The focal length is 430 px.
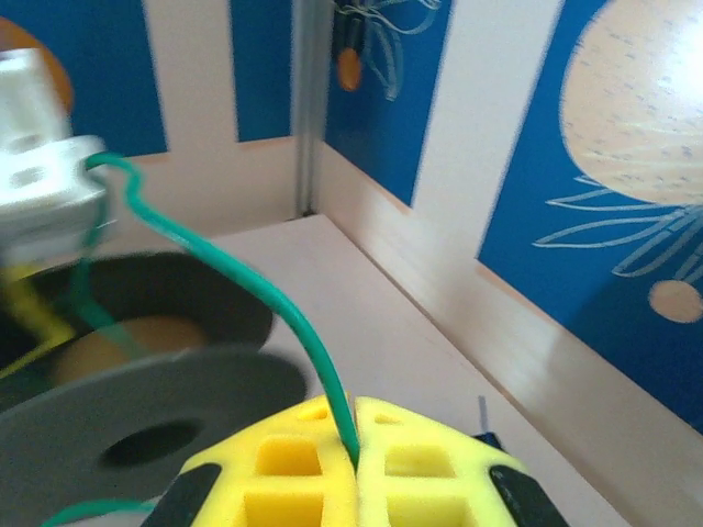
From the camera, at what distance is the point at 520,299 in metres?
0.469

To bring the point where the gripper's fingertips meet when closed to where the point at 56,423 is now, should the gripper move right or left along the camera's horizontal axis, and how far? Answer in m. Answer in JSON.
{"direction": "left", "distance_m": 0.123}

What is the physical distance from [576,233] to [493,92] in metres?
0.161

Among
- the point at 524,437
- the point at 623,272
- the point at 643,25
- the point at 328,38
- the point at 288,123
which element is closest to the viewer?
the point at 643,25

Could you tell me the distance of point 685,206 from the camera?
314 millimetres

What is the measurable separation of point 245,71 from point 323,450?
2.247ft

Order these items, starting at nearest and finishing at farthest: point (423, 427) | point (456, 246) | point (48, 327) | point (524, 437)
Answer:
1. point (423, 427)
2. point (48, 327)
3. point (524, 437)
4. point (456, 246)

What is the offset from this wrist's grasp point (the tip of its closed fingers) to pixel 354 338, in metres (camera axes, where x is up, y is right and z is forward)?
(-0.064, 0.005, 0.470)

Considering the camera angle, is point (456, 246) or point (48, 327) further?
point (456, 246)

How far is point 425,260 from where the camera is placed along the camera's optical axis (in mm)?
594

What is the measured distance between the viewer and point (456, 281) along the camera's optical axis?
1.810ft

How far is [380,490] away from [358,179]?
65.1 cm

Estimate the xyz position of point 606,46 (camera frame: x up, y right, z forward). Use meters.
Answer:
(0.169, 0.200, 0.332)

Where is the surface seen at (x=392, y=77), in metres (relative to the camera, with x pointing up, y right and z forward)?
(0.241, 0.056, 0.556)

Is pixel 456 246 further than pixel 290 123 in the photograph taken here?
No

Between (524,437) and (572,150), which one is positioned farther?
(524,437)

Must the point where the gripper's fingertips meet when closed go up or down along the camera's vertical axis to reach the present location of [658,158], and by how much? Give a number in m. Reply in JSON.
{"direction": "up", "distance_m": 0.113}

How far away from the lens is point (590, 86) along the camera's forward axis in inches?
13.77

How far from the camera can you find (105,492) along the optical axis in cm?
24.5

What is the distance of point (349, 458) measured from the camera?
0.066 m

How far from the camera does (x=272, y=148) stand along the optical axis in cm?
75.0

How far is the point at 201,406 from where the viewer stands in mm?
222

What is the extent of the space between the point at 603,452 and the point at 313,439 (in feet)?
1.531

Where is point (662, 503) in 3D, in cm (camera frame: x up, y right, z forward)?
(-21.6, 28.2, 38.5)

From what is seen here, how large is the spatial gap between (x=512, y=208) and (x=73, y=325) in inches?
15.62

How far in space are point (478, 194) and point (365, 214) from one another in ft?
0.802

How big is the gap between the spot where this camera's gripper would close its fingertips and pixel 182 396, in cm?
14.5
